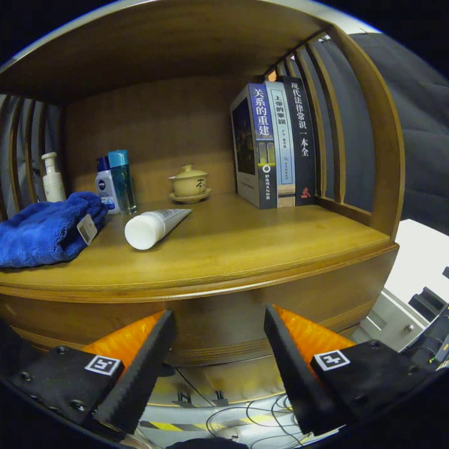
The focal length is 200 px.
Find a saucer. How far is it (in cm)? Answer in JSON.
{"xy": [191, 199], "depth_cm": 38.5}
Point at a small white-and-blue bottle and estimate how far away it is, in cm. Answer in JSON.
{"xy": [104, 186], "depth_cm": 35.6}
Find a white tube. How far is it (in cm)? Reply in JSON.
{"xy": [154, 226], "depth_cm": 19.9}
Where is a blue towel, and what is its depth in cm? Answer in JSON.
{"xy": [46, 231], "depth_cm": 16.3}
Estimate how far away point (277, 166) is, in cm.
28.6
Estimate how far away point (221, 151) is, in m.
0.44
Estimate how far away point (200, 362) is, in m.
0.18
